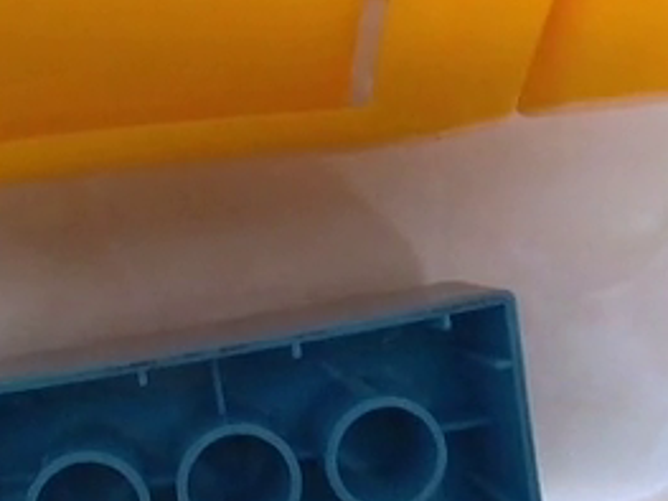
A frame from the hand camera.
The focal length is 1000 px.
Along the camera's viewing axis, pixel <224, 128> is 9.3 centimetres out.
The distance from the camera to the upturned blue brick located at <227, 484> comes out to 10.9 centimetres.
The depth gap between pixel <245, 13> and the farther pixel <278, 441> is 2.1 centimetres.
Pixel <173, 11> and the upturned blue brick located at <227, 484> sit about 5.3 centimetres from each other.
